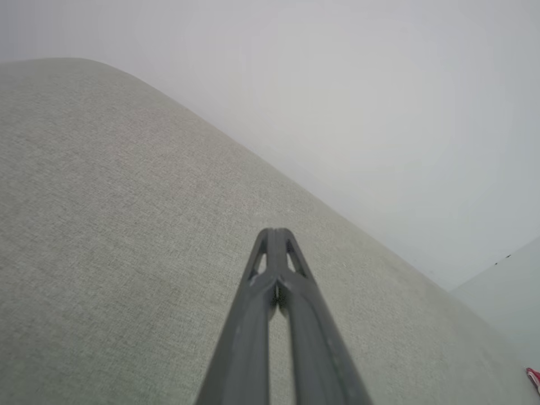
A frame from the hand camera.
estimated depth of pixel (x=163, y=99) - 43 centimetres.
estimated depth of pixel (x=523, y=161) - 58 centimetres.
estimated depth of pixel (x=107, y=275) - 18 centimetres.
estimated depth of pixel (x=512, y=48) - 47 centimetres.
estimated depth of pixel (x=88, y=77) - 35 centimetres.
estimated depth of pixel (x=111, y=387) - 15 centimetres.
